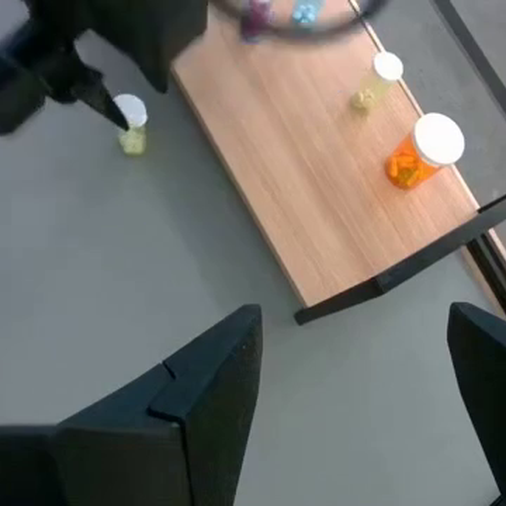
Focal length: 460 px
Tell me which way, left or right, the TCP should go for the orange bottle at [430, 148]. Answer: Hmm, right.
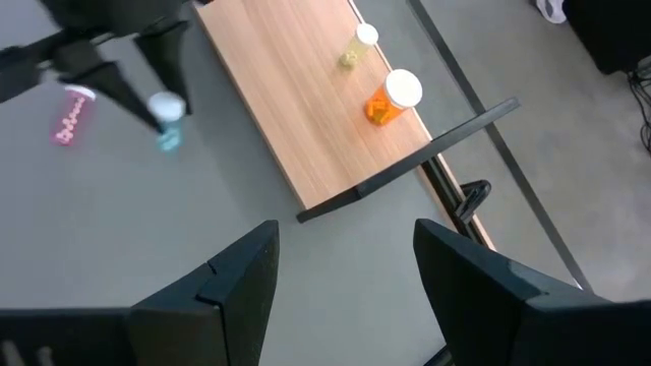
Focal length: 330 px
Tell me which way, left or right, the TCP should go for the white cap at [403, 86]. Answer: Hmm, right.
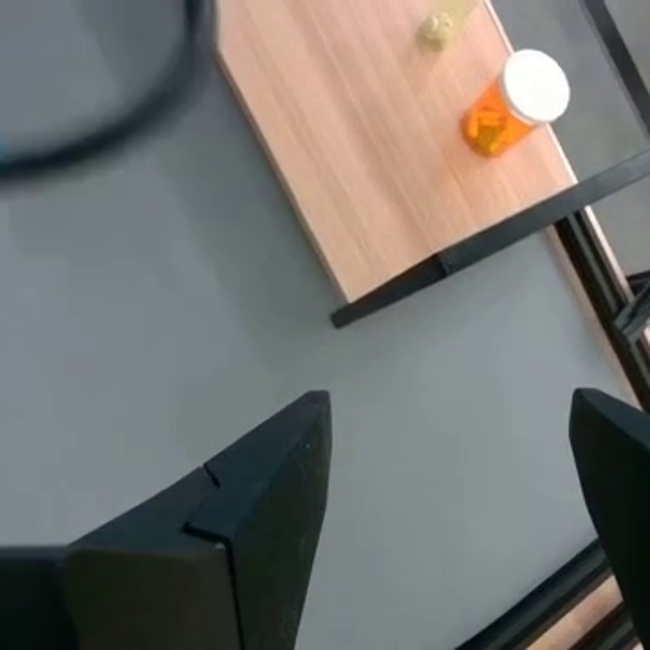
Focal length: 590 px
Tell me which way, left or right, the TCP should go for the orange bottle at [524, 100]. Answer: Hmm, right.
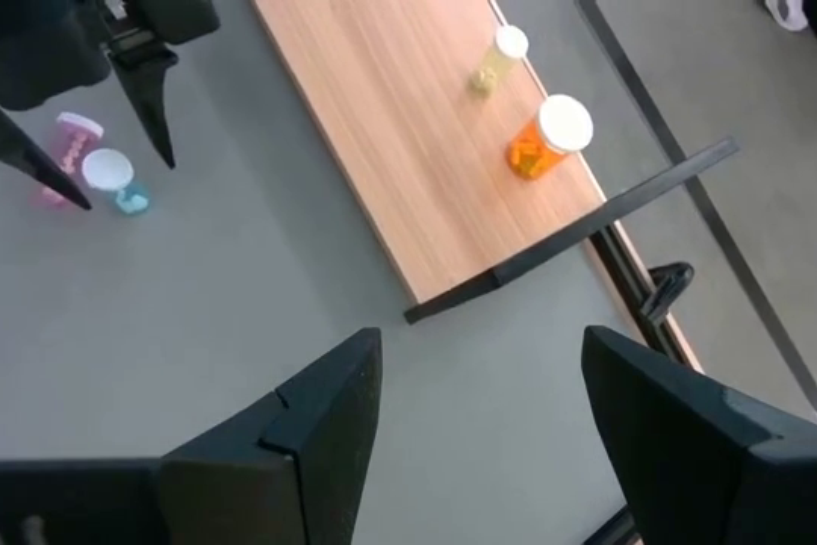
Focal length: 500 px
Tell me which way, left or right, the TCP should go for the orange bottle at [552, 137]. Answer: Hmm, right.
